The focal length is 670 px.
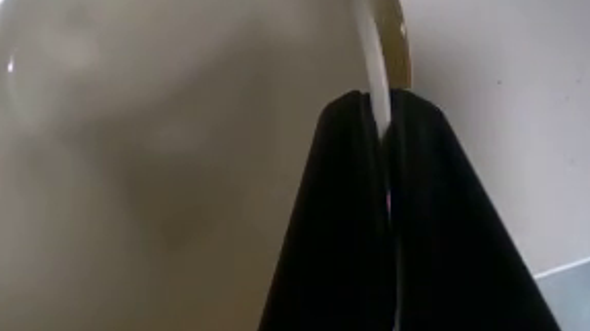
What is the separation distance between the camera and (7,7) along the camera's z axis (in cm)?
19.2

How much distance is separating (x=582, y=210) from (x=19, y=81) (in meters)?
0.17

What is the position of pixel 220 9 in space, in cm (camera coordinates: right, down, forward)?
(-2.0, -4.2, 18.0)

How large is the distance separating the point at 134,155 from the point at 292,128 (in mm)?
52

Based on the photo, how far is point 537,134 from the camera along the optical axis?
19.4 cm

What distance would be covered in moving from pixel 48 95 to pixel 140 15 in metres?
0.04

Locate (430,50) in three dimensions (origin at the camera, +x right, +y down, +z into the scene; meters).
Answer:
(0.042, -0.036, 0.206)

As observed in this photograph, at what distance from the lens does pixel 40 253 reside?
19.5 cm

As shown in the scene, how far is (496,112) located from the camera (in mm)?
199

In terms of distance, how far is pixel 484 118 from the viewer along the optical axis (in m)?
0.20

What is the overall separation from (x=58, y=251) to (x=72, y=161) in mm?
26

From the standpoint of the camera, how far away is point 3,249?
19.3 centimetres

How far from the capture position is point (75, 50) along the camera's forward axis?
0.20 m

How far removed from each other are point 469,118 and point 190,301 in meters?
0.10

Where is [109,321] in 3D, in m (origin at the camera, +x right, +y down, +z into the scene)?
(-0.050, 0.042, 0.188)

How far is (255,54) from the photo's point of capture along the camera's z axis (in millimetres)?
179

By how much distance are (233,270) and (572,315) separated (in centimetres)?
46.7

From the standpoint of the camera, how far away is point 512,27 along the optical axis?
19.7 centimetres
